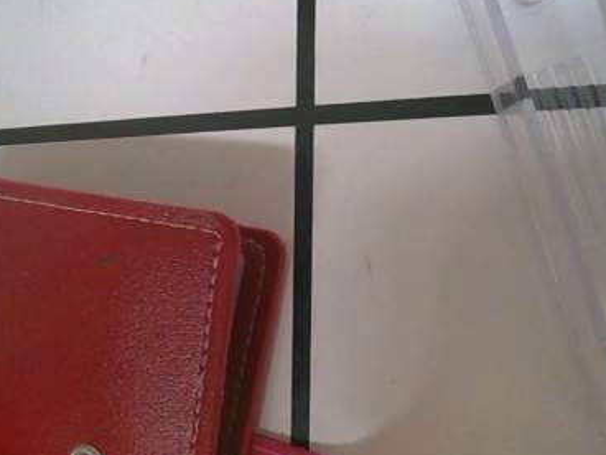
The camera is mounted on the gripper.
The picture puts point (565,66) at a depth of 11.9 centimetres.
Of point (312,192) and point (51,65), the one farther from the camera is point (51,65).
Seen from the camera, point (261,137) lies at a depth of 13.5 centimetres.
